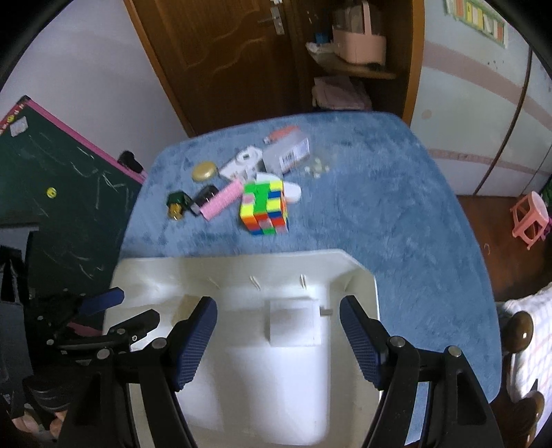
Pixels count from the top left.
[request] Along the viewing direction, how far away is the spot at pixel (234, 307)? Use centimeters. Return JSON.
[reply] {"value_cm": 26.1}
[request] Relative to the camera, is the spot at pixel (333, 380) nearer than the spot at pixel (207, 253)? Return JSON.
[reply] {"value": true}
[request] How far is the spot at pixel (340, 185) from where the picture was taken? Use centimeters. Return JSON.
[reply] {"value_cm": 32.5}
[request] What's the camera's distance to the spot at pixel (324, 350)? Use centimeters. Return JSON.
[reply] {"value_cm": 21.8}
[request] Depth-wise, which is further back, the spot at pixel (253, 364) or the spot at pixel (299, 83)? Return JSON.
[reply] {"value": "spot at pixel (299, 83)"}
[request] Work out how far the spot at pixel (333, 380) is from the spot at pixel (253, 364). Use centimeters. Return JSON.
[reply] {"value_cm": 9.5}
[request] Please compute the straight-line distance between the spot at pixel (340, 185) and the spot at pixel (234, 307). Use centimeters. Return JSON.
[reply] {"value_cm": 24.3}
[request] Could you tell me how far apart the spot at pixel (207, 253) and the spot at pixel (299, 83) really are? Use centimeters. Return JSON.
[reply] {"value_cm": 123.0}
